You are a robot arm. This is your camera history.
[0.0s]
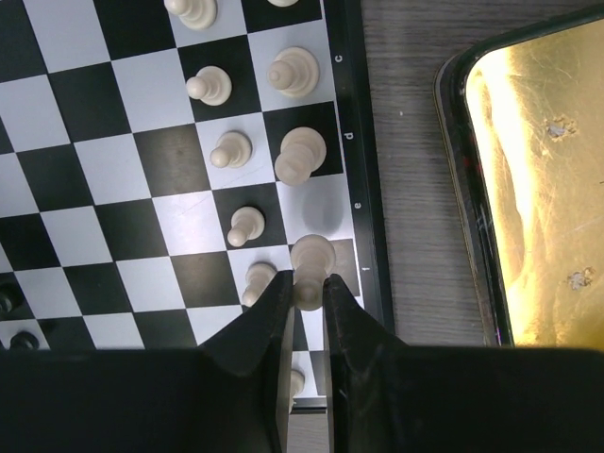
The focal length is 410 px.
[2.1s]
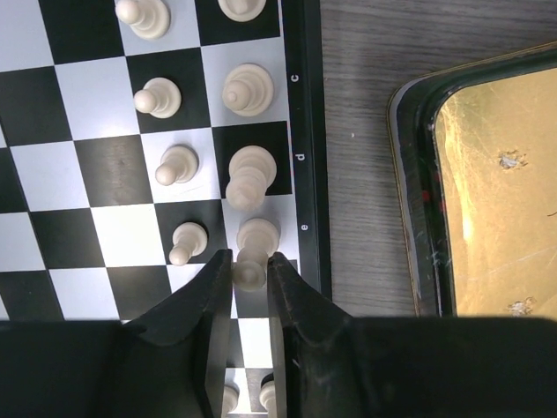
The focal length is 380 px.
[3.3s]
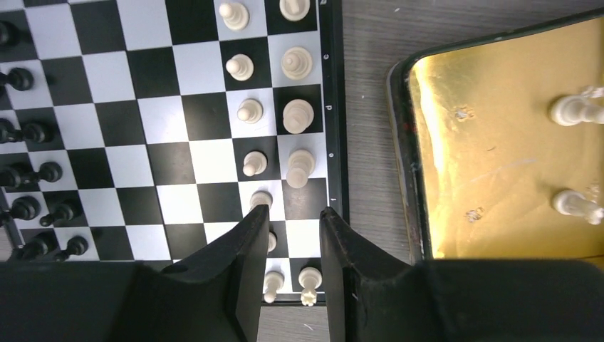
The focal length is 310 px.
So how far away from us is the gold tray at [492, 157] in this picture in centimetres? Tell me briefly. The gold tray at [492, 157] sits about 21.3 cm away.
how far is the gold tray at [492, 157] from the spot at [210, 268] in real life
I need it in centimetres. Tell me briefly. Close to 21.3 cm.
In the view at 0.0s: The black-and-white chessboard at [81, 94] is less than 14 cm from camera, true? no
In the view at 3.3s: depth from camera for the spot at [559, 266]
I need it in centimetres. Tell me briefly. Its depth is about 3.3 cm.
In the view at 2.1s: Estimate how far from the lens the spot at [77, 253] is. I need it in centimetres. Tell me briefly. About 18.2 cm.
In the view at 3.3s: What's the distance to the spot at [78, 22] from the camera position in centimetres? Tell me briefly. 20.0 cm or so.
